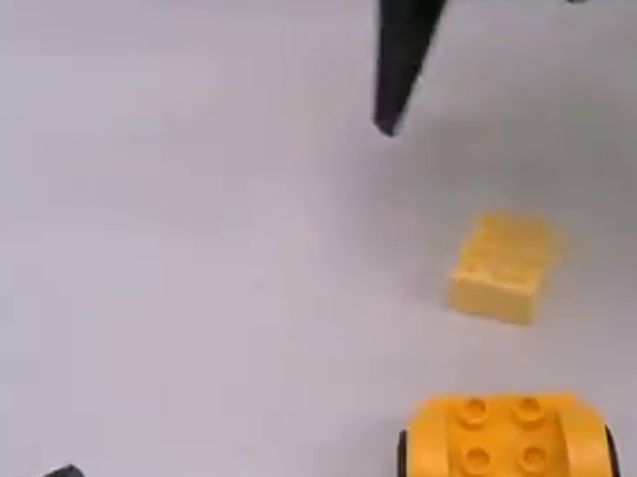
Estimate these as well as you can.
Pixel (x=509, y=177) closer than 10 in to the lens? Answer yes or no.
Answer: no
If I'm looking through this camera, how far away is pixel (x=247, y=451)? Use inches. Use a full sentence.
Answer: Pixel (x=247, y=451) lies at roughly 9.5 in from the camera.
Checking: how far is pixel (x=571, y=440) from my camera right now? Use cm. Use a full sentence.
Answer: Along the camera's viewing axis, pixel (x=571, y=440) is 18.9 cm out.
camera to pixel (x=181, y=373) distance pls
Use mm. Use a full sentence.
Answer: Looking through the camera, pixel (x=181, y=373) is about 268 mm away.
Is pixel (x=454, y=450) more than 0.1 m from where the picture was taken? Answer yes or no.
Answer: yes
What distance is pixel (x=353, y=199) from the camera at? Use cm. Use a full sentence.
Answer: Pixel (x=353, y=199) lies at roughly 32.0 cm from the camera.
